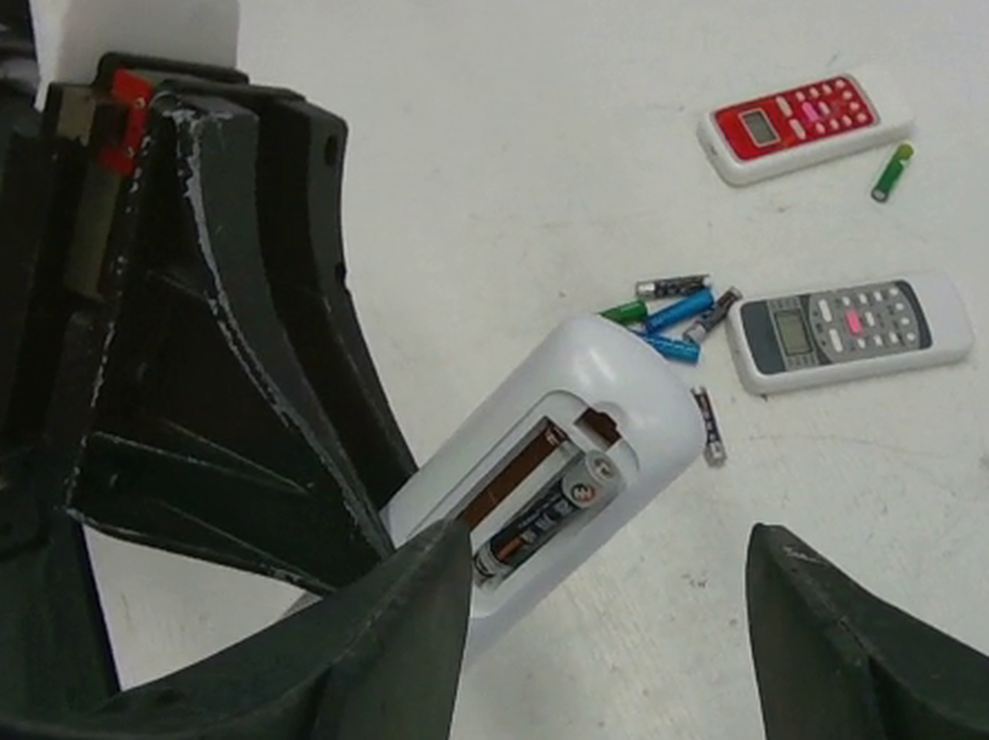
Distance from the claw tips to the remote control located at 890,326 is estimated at 36.9 centimetres.
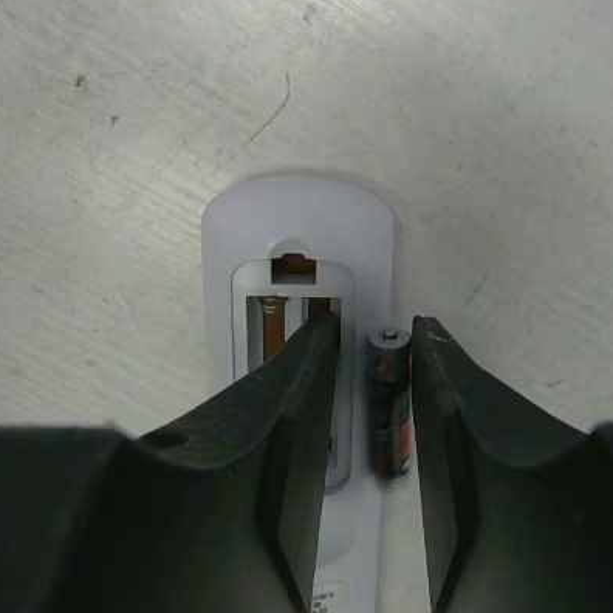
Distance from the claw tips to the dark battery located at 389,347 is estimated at 1.1 centimetres.
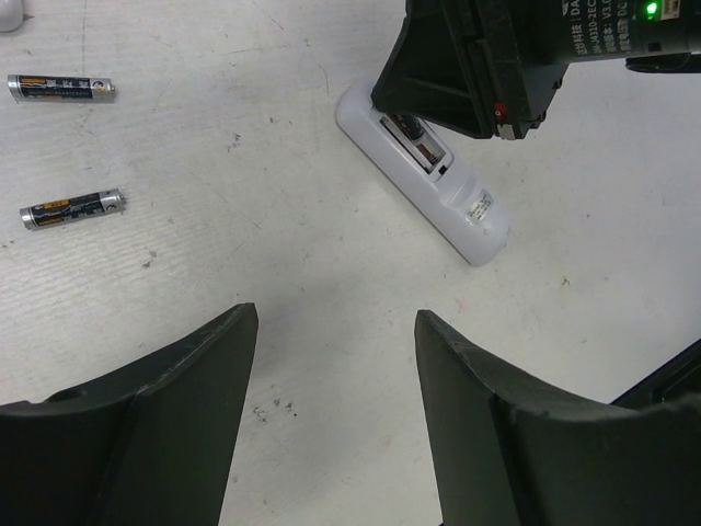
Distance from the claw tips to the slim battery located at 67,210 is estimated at 14.3 centimetres.
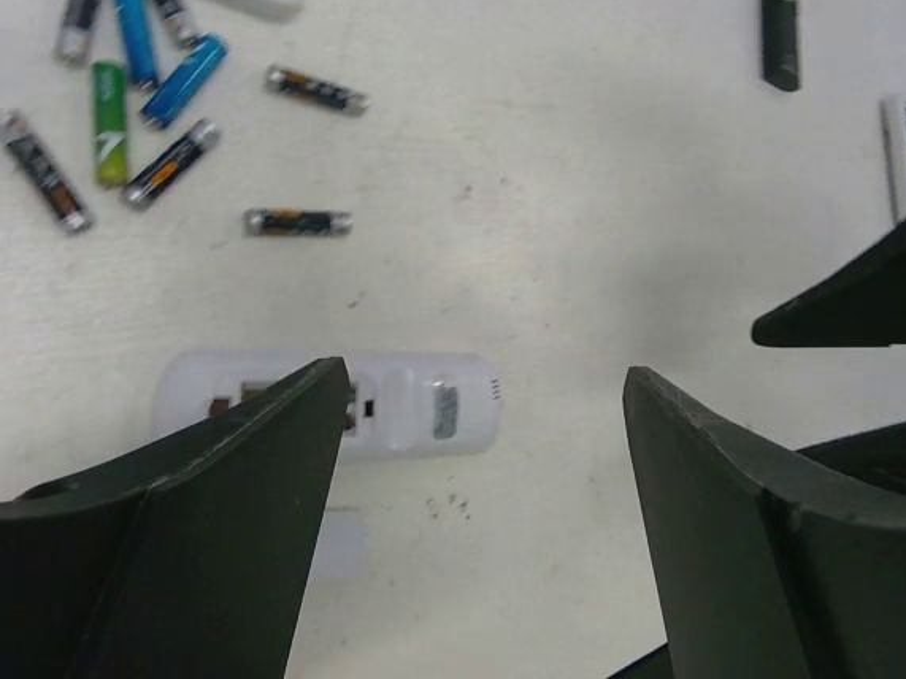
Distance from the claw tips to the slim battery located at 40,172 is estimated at 17.1 centimetres.
